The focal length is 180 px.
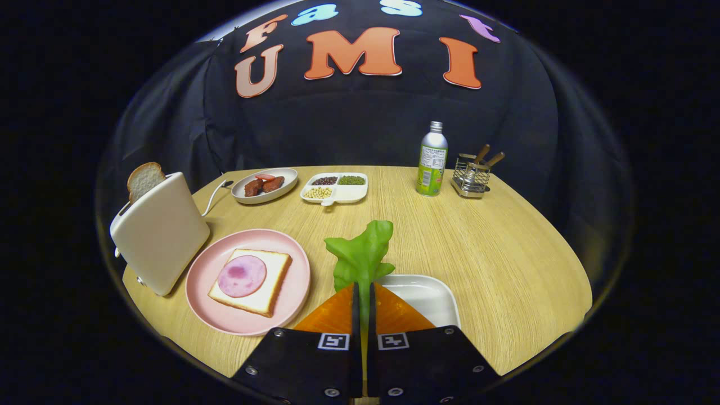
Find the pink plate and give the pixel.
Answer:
(214, 315)

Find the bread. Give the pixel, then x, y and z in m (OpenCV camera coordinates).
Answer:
(273, 279), at (-0.119, 0.103, 0.201)

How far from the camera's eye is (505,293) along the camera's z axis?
0.18 m

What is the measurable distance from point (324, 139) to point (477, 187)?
61.2cm

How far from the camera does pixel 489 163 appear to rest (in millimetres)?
373

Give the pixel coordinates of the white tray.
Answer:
(430,295)

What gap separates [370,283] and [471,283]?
0.17 m

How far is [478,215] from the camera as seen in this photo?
37.2 cm

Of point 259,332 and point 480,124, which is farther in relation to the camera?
point 480,124

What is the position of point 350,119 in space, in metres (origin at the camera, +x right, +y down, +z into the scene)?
(-0.060, -0.405, 0.639)

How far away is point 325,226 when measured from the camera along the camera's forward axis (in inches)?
13.88

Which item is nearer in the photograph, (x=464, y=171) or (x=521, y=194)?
(x=464, y=171)

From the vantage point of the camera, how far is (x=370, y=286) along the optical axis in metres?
0.14

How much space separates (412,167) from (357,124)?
28.8cm

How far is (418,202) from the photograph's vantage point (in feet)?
1.43

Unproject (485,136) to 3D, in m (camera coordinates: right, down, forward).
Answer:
(0.494, -0.343, 0.581)

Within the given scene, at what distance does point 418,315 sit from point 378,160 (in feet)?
2.33

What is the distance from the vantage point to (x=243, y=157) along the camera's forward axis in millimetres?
825

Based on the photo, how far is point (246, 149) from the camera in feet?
2.59

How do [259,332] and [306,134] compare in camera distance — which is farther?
[306,134]
